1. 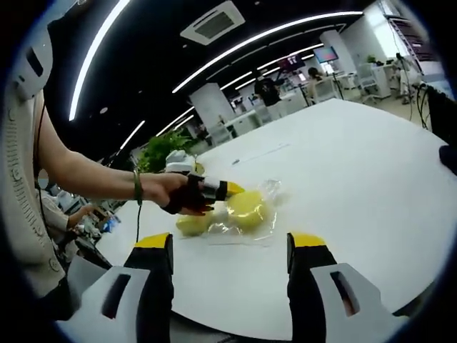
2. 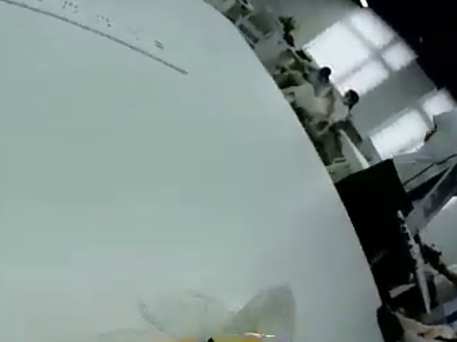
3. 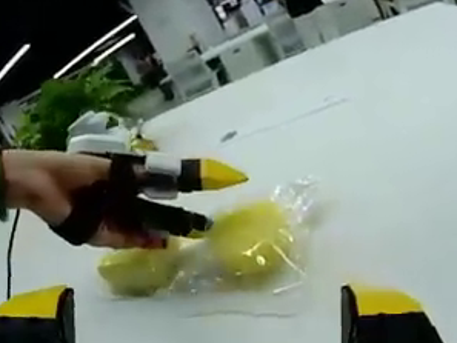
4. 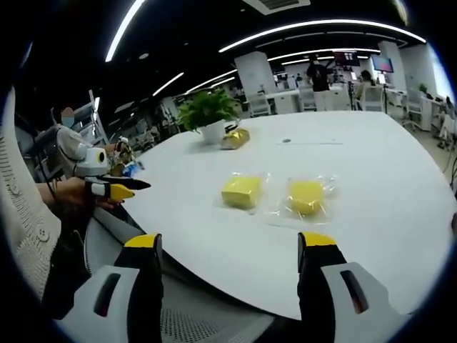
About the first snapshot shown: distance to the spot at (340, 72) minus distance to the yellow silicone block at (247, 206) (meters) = 1.91
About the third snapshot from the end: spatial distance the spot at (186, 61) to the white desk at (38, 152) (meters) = 0.28
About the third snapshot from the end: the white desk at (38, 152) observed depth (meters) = 0.13
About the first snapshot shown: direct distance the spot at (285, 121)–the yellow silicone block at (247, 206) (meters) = 0.81
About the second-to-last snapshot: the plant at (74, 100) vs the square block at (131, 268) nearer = square block
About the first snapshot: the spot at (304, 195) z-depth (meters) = 0.27
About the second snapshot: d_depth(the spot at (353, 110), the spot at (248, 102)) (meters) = 4.06
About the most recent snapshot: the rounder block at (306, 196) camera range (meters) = 0.27
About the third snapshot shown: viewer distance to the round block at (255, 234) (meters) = 0.29
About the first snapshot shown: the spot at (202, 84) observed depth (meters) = 4.94
